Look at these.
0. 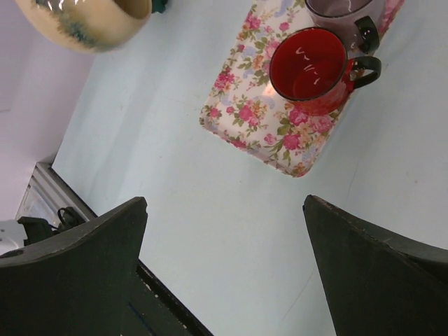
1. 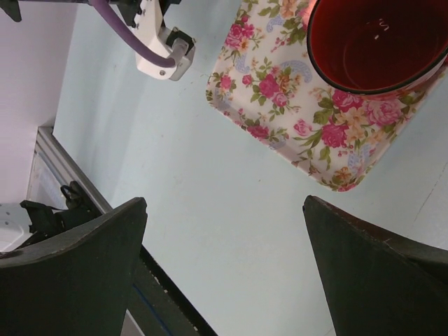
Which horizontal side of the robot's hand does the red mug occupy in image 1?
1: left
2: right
2: right
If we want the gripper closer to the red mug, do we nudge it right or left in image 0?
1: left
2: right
2: right
